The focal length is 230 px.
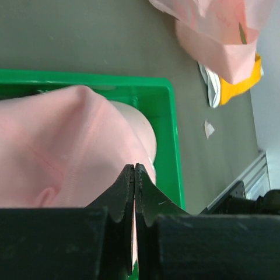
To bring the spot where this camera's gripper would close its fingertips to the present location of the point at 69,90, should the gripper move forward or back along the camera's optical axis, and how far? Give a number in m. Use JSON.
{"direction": "forward", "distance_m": 0.031}

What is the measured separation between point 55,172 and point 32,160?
0.76 inches

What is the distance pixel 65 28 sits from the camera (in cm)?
27.4

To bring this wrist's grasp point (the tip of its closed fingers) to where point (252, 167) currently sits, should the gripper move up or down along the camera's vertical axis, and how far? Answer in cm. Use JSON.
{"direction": "down", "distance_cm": 6.1}

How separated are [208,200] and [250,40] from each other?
0.325 meters

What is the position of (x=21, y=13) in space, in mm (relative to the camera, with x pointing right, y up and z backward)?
(-127, 135, -238)

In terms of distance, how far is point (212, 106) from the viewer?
50.6 centimetres

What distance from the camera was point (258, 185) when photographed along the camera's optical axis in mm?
705

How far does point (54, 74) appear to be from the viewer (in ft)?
0.656

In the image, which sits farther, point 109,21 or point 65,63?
point 109,21

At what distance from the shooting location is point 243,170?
640mm

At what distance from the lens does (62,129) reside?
0.176 m

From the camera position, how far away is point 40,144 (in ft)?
0.569

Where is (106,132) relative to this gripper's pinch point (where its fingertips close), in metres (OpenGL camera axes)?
(-0.021, 0.025, -0.021)

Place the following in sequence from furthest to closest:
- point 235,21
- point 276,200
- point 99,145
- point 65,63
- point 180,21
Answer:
point 276,200 → point 180,21 → point 235,21 → point 65,63 → point 99,145

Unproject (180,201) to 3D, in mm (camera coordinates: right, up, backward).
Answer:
(57, -88, -329)

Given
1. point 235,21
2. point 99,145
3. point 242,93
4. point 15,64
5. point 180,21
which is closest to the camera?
point 99,145

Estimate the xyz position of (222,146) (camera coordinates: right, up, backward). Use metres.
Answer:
(0.198, -0.015, -0.552)

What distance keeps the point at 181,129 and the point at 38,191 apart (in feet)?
1.024

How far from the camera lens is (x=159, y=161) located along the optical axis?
1.128ft

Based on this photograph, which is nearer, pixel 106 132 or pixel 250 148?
pixel 106 132

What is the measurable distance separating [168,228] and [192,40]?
0.417 metres

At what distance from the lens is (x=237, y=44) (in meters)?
0.337

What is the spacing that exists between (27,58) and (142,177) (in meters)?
0.205

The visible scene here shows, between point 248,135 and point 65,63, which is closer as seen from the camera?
point 65,63

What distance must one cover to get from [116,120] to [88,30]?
0.184 m

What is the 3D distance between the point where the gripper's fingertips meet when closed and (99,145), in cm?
3.4
